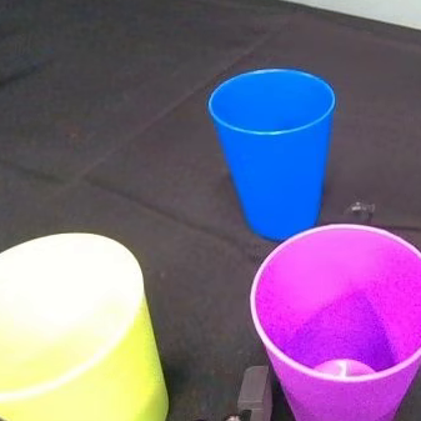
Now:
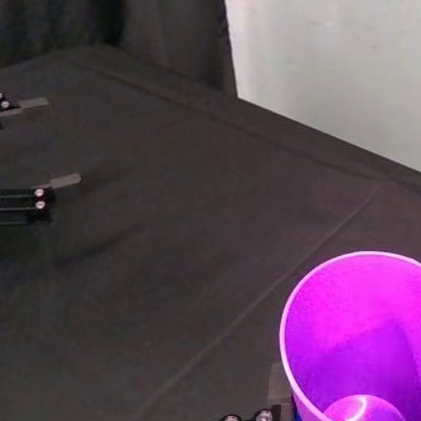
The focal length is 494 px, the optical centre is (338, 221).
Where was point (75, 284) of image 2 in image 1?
out of view
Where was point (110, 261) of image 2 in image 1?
[23, 87]
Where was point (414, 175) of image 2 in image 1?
[318, 10]
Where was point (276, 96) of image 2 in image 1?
hidden
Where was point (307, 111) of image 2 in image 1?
hidden
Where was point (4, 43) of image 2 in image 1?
out of view
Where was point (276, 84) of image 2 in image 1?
out of view
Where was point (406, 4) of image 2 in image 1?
out of view
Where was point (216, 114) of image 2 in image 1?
out of view
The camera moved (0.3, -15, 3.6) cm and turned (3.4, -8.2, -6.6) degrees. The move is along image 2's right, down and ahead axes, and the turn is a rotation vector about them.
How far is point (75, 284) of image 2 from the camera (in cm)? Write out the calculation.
In image 1: out of view, so can't triangulate
Depth by eye ≈ 40.0 cm
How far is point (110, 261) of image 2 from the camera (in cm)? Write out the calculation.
In image 1: (23, 87)
Lens distortion: small
Corrected for the turn = (23, 87) rotated by (-3.4, 8.2, 6.6) degrees = (132, 98)
Disparity in y = 98 − 261 = -163 px
Pixels from centre = 98 − 221 = -123 px
Depth = (focal length × move down − pixels from centre × move ahead) / disparity = (494 × (-15) − (-123) × 3.6) / (-163) = (-7410 − (-442.8)) / (-163) = -6967.2 / (-163) = 42.7 cm
